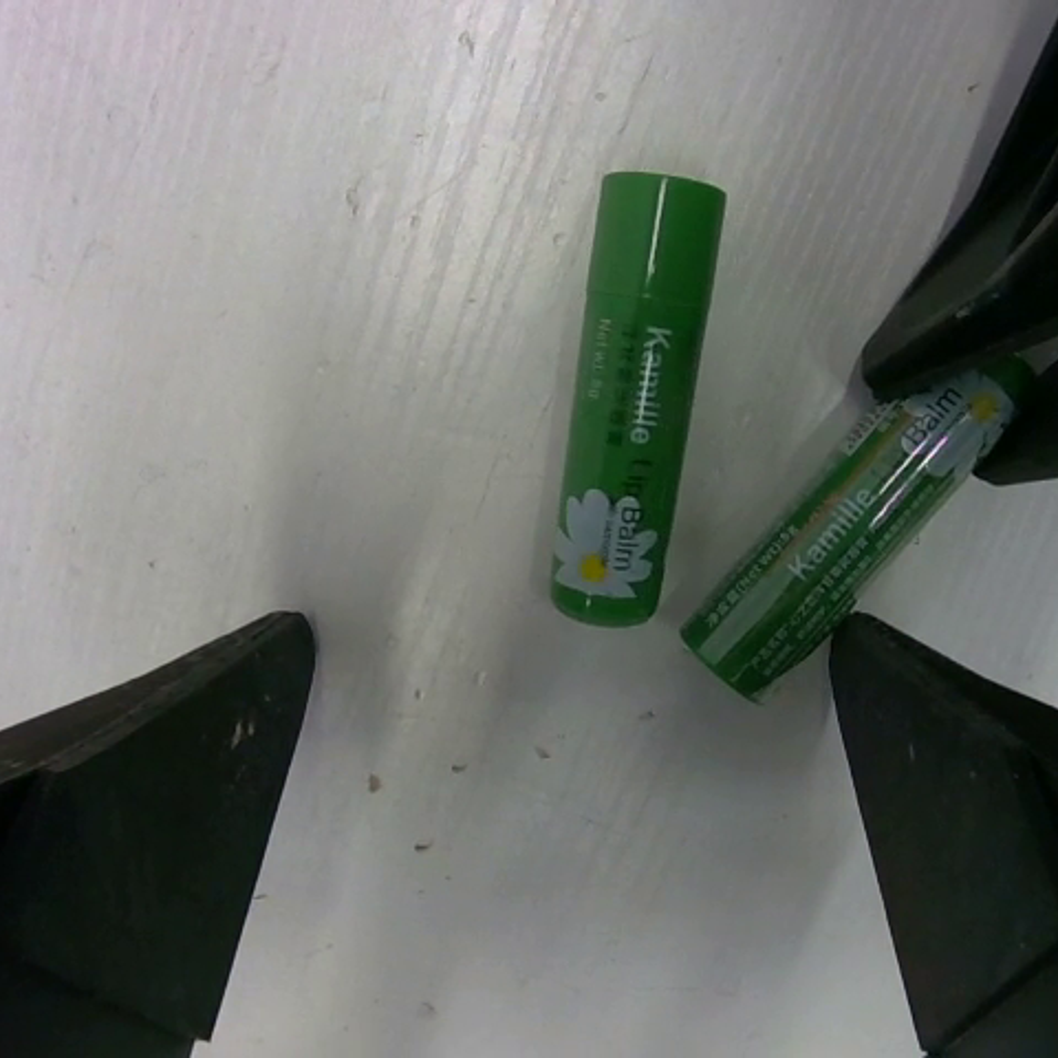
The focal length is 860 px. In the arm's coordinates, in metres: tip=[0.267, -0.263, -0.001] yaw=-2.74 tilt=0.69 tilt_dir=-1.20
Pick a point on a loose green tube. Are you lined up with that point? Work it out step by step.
Loose green tube: at (635, 406)
Where the gripper would land if lowered vertically: (567, 630)
Error right in the image ≈ 0.011 m
Error up in the image ≈ 0.040 m
Image right, in the arm's axes = (cos(yaw), sin(yaw)) = (cos(-2.74), sin(-2.74)) = (-0.920, -0.391)
Image up, in the arm's axes = (-sin(yaw), cos(yaw)) = (0.391, -0.920)
Move = error right · image right + error up · image up = 0.011 · (-0.920, -0.391) + 0.040 · (0.391, -0.920) = (0.006, -0.041) m
Target = tip + move = (0.267, -0.263) + (0.006, -0.041) = (0.273, -0.304) m
Distance to move = √(0.006² + (-0.041)²) = 0.041 m
Lined up (within 0.02 m)? 0.041 ≥ 0.02, so no
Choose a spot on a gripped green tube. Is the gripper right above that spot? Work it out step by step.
Gripped green tube: at (862, 530)
Where the gripper would land if lowered vertically: (567, 630)
Error right in the image ≈ 0.046 m
Error up in the image ≈ 0.022 m
Image right, in the arm's axes = (cos(yaw), sin(yaw)) = (cos(-2.74), sin(-2.74)) = (-0.920, -0.391)
Image up, in the arm's axes = (-sin(yaw), cos(yaw)) = (0.391, -0.920)
Move = error right · image right + error up · image up = 0.046 · (-0.920, -0.391) + 0.022 · (0.391, -0.920) = (-0.034, -0.038) m
Target = tip + move = (0.267, -0.263) + (-0.034, -0.038) = (0.233, -0.301) m
Distance to move = √((-0.034)² + (-0.038)²) = 0.051 m
Lined up (within 0.02 m)? 0.051 ≥ 0.02, so no
